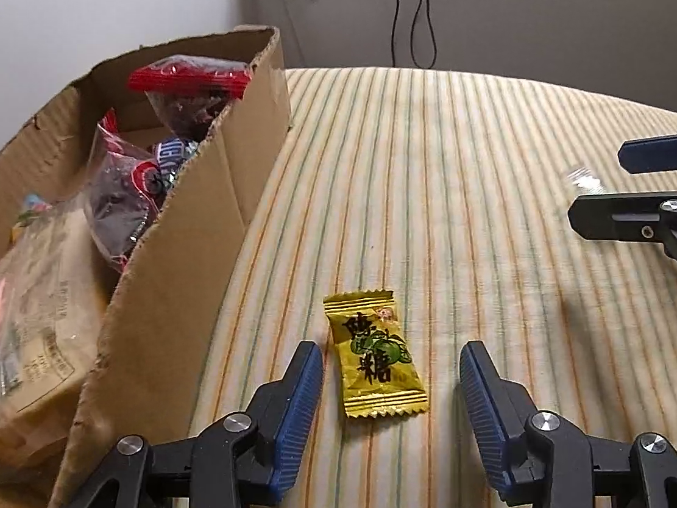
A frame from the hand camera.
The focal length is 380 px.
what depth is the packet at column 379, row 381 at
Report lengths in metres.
About 0.12 metres from the camera.
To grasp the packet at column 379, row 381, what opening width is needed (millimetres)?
I'd estimate 23 millimetres.
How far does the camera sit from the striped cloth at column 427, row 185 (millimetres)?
Depth: 184 millimetres.
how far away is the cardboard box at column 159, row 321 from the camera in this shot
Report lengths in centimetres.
Looks like 9 centimetres.
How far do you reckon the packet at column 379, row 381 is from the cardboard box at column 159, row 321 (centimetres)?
About 7 centimetres.
